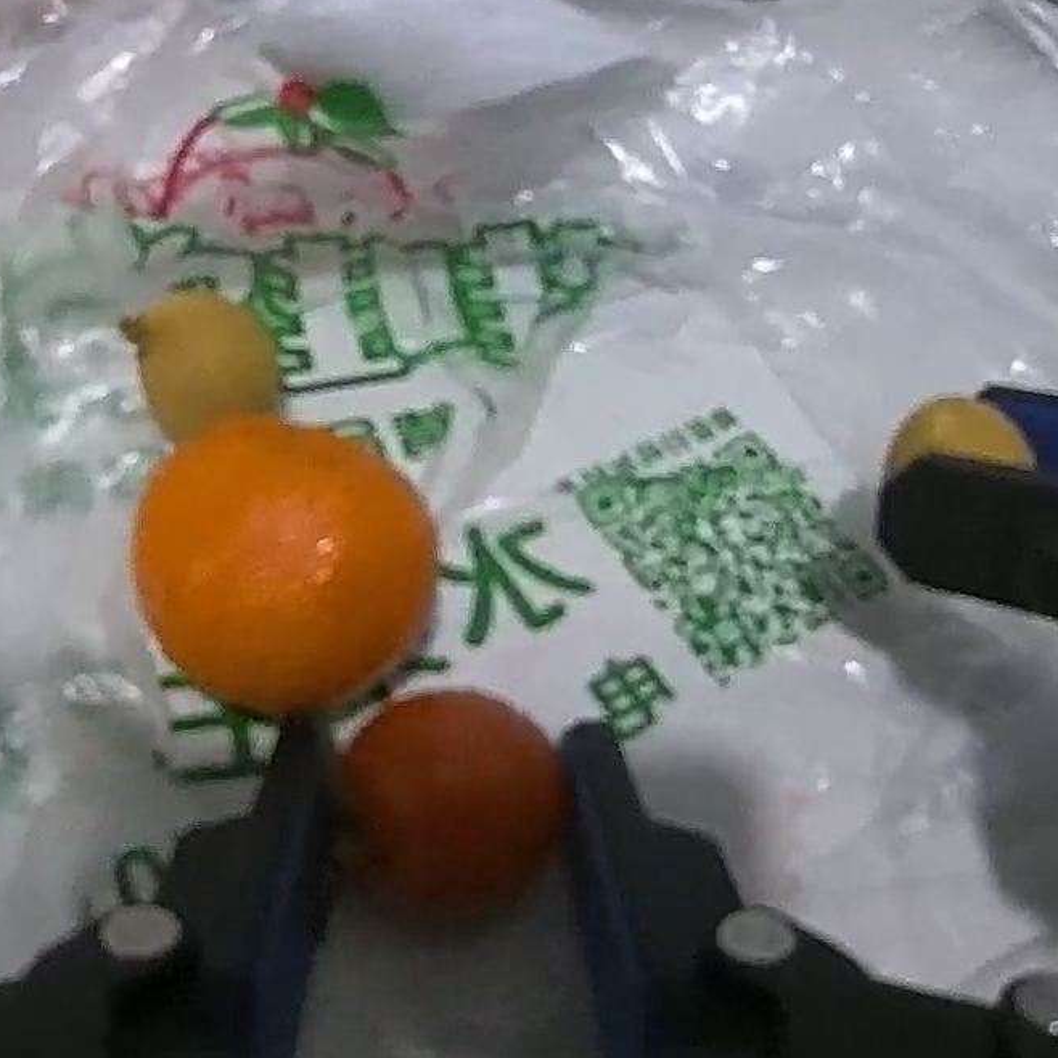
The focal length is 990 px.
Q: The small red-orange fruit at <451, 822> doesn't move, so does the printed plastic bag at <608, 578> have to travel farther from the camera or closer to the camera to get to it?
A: closer
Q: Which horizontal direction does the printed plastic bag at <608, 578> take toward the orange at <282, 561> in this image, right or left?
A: left
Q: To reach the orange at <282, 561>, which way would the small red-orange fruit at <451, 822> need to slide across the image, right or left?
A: left
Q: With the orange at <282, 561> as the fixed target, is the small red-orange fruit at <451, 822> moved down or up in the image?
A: up
